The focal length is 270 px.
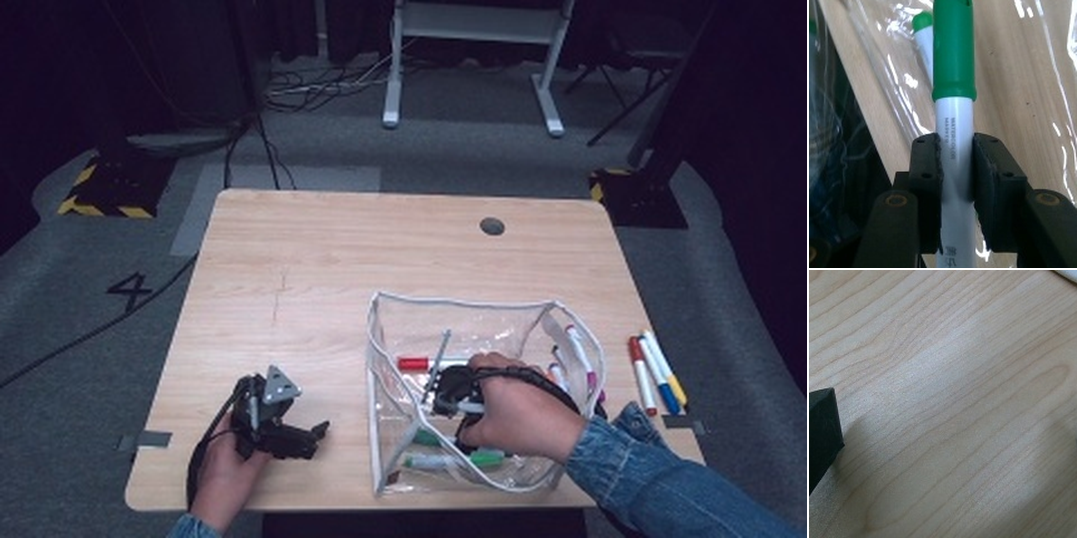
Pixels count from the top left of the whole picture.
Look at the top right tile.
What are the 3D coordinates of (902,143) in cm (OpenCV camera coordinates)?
(-2.7, 0.6, 17.8)

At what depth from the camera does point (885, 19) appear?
0.160 meters

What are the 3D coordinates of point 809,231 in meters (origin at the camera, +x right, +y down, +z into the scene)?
(-0.098, 0.072, 0.195)

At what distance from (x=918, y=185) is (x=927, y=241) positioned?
17 mm

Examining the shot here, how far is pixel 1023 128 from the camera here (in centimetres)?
16.8

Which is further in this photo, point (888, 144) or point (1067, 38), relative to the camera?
point (888, 144)

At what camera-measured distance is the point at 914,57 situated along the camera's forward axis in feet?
0.538

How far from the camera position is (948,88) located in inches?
4.32

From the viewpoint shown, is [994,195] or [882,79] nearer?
[994,195]

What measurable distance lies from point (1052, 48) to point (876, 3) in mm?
105

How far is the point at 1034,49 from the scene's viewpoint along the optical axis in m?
0.156

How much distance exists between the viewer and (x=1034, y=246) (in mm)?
66

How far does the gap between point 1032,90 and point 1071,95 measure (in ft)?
0.072

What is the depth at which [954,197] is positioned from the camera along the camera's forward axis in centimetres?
9.8

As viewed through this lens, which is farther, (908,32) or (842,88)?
(842,88)

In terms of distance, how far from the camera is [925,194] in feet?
0.250

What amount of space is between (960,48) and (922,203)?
0.214 ft

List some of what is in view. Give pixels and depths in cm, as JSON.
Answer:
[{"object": "green cap", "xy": [954, 61], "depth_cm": 11.0}]
